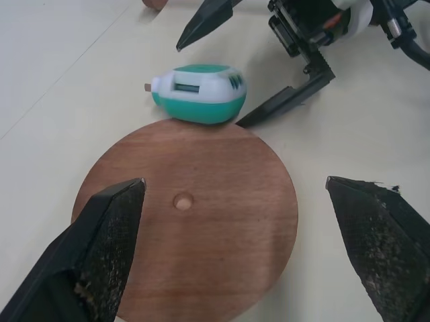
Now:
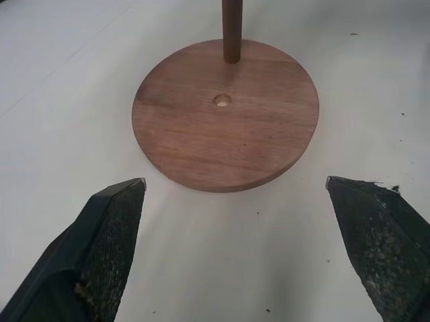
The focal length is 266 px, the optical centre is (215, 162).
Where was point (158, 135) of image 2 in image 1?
hidden
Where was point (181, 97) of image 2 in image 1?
hidden
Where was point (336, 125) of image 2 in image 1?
[312, 197]
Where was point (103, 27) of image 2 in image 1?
[25, 114]
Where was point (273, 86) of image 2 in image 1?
[236, 166]
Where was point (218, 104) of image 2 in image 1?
[178, 201]
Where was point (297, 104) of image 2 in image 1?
[267, 184]
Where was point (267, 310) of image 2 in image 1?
out of view
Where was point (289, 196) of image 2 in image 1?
[284, 303]
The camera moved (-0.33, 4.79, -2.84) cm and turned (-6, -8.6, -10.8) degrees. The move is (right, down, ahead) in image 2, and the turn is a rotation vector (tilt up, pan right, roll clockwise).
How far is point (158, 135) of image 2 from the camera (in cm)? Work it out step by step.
Match in image 1: hidden, so can't triangulate
Depth ≈ 19.2 cm
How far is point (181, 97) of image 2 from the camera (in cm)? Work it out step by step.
Match in image 1: hidden, so can't triangulate
Depth ≈ 20.6 cm
